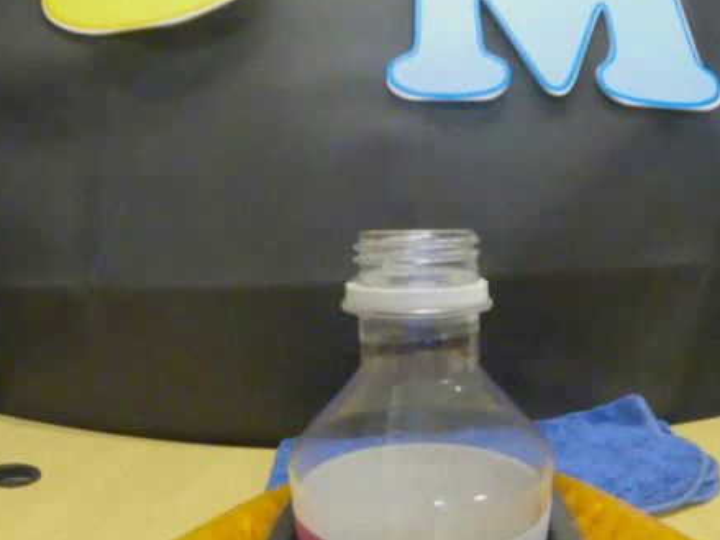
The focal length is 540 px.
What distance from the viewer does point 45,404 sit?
1.611ft

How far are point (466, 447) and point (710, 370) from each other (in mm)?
543

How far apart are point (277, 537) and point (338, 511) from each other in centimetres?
2.4

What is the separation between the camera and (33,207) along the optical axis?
476mm

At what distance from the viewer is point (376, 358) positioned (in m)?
0.112

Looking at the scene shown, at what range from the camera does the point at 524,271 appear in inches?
18.87

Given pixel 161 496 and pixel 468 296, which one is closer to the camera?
pixel 468 296

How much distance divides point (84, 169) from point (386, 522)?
1.666ft

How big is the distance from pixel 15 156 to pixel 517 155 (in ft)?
1.748

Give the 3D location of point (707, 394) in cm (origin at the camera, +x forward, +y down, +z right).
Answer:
(48.7, 16.8, 39.2)

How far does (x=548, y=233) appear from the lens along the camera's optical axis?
1.568 feet

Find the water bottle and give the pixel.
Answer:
[422, 537]

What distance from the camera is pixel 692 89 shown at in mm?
473

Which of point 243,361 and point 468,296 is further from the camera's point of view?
point 243,361

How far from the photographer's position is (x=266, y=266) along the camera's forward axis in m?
0.480

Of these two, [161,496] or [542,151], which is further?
[542,151]

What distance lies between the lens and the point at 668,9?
1.544 ft

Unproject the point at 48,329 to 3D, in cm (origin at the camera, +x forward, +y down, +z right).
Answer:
(48.2, 7.3, -33.1)
